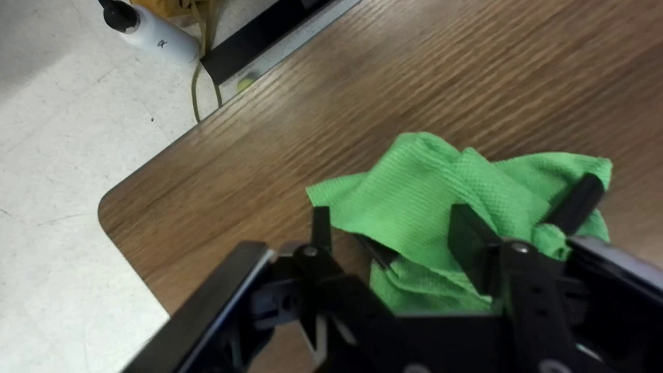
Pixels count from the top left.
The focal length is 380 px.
Query: For the black cap at [121, 16] and the white bottle at [163, 41], which is farther from the camera? Return JSON.
Result: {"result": "white bottle"}
Query: Who's farther from the camera here, the surface at [199, 271] or the surface at [124, 277]? Return JSON.
Result: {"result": "surface at [124, 277]"}
Query: How far apart, point to point, are the surface at [328, 159] and the white bottle at [163, 41] (inches)? Roughly is fine. Return JSON.
Result: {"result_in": 29}
Query: How long would a straight line from the black cap at [121, 16] to the surface at [124, 277] be (inches)? Roughly is fine. Return JSON.
Result: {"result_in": 26}
Query: Let me know the depth of the surface at [210, 174]. (in inches) Roughly is fine. Return JSON.
Result: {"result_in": 9}
Query: What is the distance between the camera and the surface at [309, 273] (inches)? Roughly is fine. Return JSON.
Result: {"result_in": 4}
Query: need distance the surface at [392, 21] to the surface at [225, 326]
(in inches) Roughly is fine. Return JSON.
Result: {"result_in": 7}
Query: Give me the difference in range between the surface at [328, 159] and the surface at [225, 326], the first being farther. (in inches) Roughly is fine. Return JSON.
Result: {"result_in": 5}
